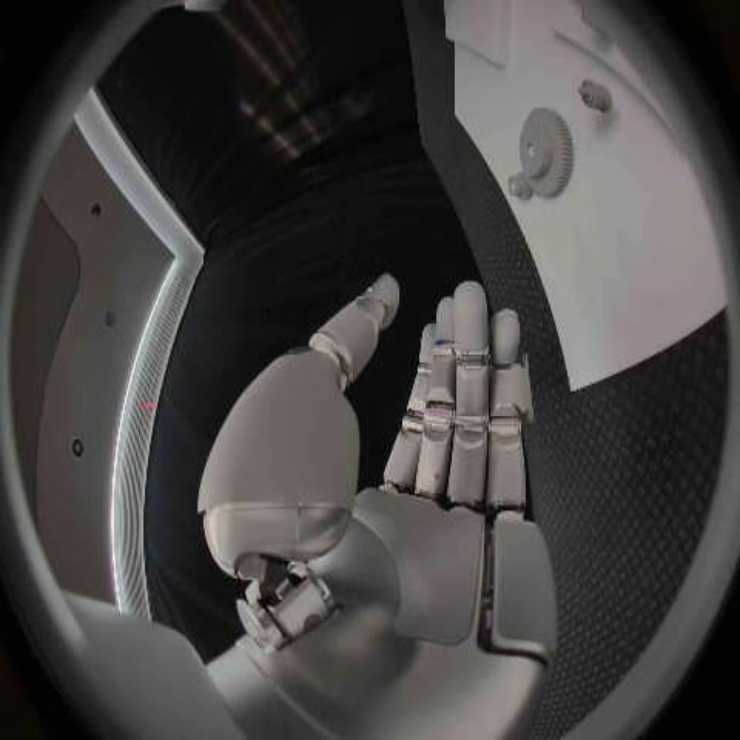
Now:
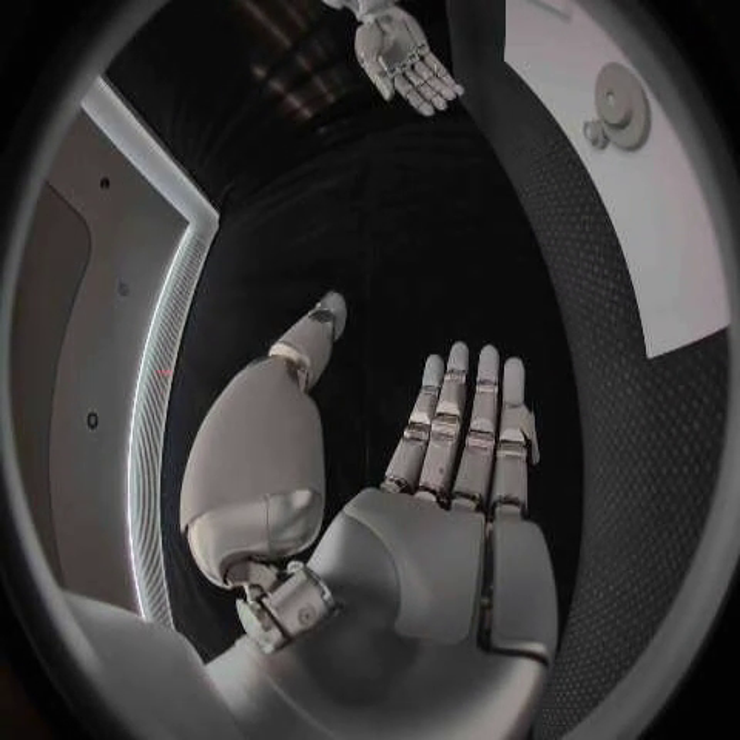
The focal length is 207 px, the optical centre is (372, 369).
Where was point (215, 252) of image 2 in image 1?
[200, 288]
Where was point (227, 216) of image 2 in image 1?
[212, 252]
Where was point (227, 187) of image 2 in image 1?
[213, 223]
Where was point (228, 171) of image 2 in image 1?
[215, 207]
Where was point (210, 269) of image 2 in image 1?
[194, 305]
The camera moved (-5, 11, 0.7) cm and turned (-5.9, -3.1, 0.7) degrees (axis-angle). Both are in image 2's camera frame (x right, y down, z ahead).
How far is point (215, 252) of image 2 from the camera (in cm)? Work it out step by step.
Match in image 1: (200, 288)
Lens distortion: too large to triangulate
Depth ≈ 116.4 cm
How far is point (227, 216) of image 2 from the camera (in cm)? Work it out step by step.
Match in image 1: (212, 252)
Lens distortion: too large to triangulate
Depth ≈ 119.8 cm
